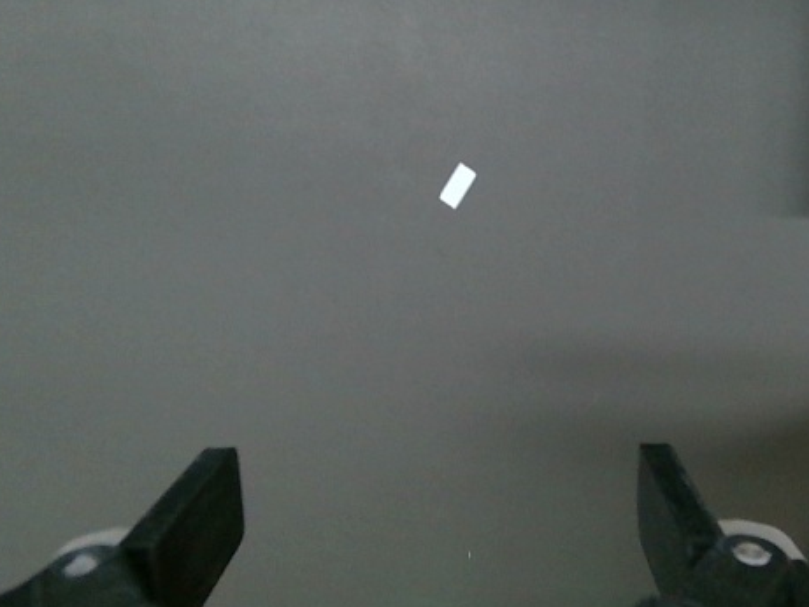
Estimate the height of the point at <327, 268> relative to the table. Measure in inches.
Approximately 0.0 in.
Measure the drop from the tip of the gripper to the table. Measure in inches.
Approximately 17.8 in.
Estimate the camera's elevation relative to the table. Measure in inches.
Approximately 23.9 in.
